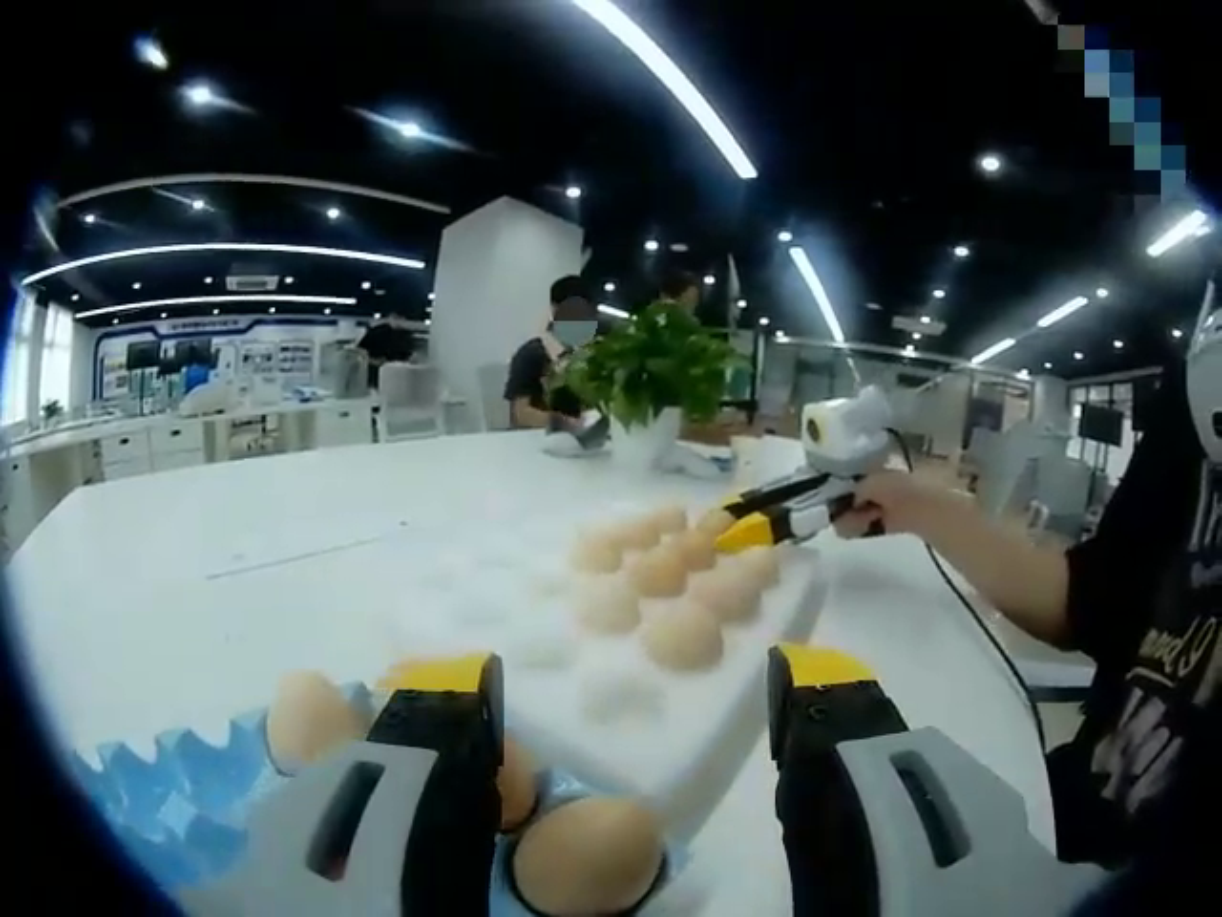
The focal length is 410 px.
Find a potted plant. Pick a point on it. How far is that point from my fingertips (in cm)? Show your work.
Where the fingertips would meet: at (619, 621), depth: about 12.4 cm
Potted plant: at (652, 373), depth: about 70.1 cm
Ahead = object depth - fingertip depth = 70.1 - 12.4 = 57.7 cm
Right of the fingertips: about 4.6 cm
Down from the fingertips: about -21.2 cm
Distance = sqrt(ahead^2 + right^2 + down^2) = sqrt(57.7^2 + 4.6^2 + (-21.2)^2) = 61.6 cm
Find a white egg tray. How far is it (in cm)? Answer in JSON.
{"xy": [655, 734], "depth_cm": 13.3}
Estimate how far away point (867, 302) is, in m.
4.617
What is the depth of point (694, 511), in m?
0.550
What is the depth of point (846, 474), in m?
0.318
